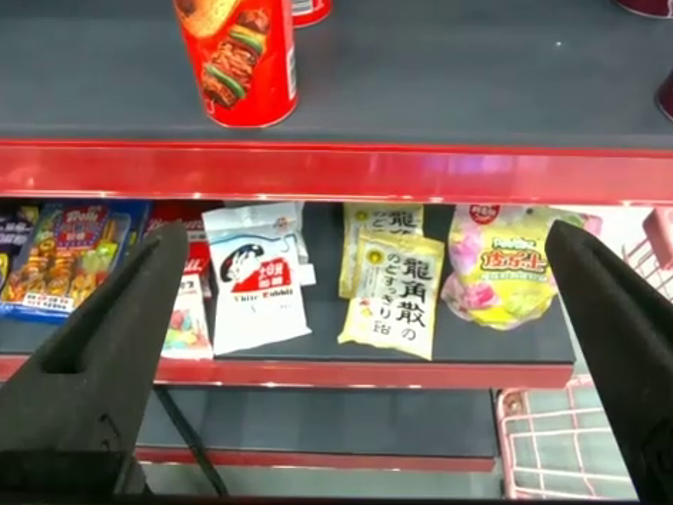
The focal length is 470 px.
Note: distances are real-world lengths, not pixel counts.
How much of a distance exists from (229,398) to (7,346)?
477 mm

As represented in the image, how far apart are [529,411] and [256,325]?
0.697m

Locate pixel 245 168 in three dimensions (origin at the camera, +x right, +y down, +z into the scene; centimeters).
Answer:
(-6.2, -5.6, 31.3)

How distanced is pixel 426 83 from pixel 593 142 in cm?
12.0

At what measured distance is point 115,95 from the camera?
1.088 feet

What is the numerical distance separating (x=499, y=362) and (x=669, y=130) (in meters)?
0.430

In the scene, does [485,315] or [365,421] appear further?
[365,421]

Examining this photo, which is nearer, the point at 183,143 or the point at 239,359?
the point at 183,143

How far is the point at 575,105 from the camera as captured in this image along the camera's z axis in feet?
1.087

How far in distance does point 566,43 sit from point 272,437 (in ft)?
2.958

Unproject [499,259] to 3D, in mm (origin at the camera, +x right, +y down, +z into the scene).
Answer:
(208, 9, 606)

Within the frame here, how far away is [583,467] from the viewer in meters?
1.007

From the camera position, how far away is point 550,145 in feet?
1.033

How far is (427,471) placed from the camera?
1006mm

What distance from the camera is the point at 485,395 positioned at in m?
1.050

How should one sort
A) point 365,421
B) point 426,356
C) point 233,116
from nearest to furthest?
point 233,116, point 426,356, point 365,421

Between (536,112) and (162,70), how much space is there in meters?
0.272

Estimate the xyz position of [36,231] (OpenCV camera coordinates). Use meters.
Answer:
(-0.482, -0.034, 0.740)

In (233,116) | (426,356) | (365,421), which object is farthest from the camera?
(365,421)

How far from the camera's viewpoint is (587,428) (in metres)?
1.041

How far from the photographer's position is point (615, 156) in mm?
315

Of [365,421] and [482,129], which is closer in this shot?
[482,129]

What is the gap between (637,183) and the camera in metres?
0.324
